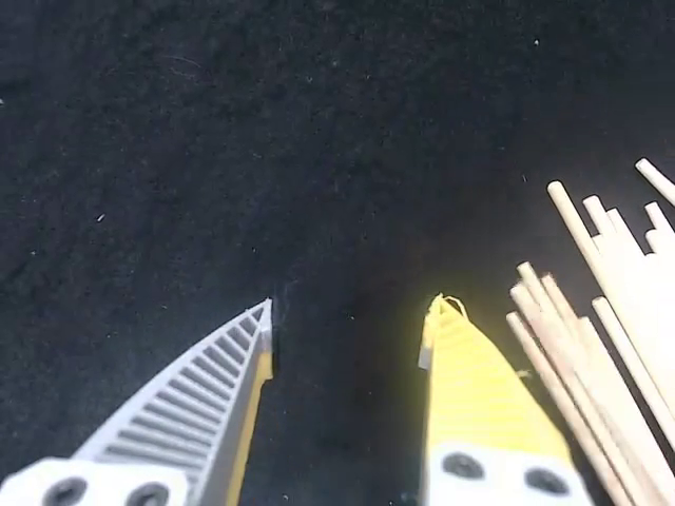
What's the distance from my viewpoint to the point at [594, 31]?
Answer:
20.5 centimeters
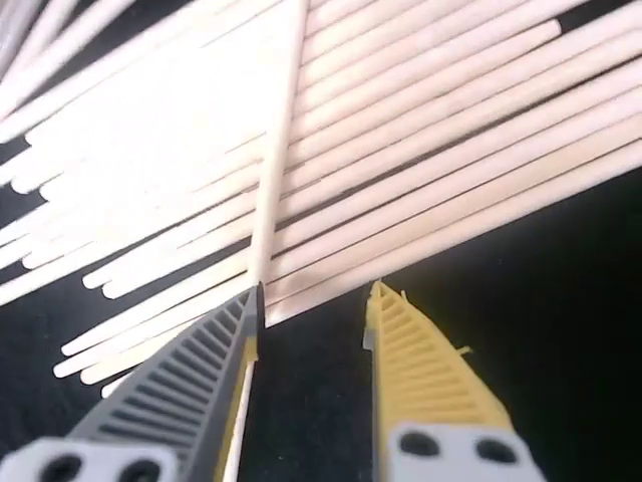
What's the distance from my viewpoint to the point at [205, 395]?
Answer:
8.9 centimeters
